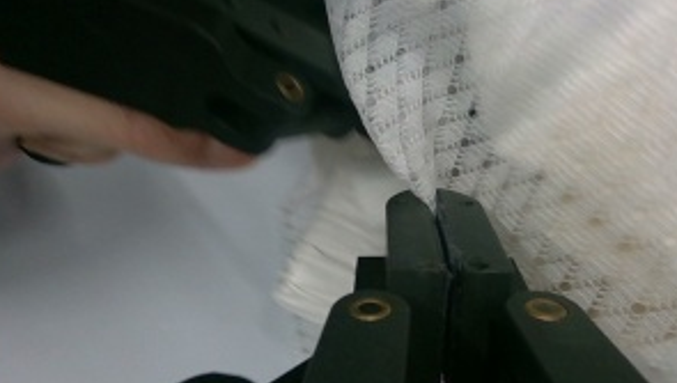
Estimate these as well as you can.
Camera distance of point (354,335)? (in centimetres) 7 centimetres.
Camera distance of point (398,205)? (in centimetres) 11 centimetres.
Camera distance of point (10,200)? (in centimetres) 23 centimetres.
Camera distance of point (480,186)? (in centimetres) 12 centimetres.
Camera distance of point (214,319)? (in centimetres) 20 centimetres.
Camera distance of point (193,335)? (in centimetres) 20 centimetres.
